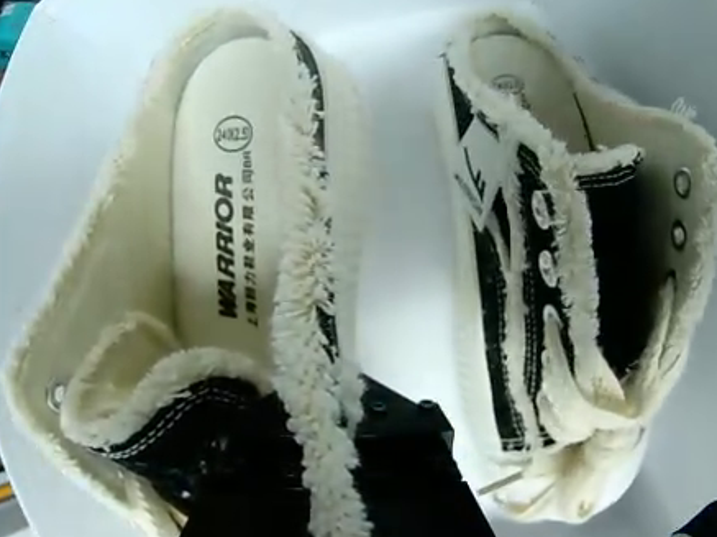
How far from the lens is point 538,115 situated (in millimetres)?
141

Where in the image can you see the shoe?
(210,258)

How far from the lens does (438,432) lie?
80 mm

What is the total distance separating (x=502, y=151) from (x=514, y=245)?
33mm

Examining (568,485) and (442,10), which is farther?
(442,10)

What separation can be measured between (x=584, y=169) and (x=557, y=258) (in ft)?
0.10

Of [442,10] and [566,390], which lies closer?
[566,390]

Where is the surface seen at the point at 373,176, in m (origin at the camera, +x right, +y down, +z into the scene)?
(0.008, -0.050, 0.186)

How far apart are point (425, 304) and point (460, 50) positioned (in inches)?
5.14

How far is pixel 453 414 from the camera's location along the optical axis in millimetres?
172

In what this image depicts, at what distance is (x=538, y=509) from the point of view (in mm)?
109

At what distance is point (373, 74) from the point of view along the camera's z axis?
0.618 ft

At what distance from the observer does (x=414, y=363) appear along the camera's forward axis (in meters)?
0.18

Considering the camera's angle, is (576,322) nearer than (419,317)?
Yes

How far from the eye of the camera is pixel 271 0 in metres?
0.15

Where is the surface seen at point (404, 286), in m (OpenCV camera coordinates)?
(0.024, 0.009, 0.180)

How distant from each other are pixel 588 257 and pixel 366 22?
202mm

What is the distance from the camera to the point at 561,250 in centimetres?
8.3
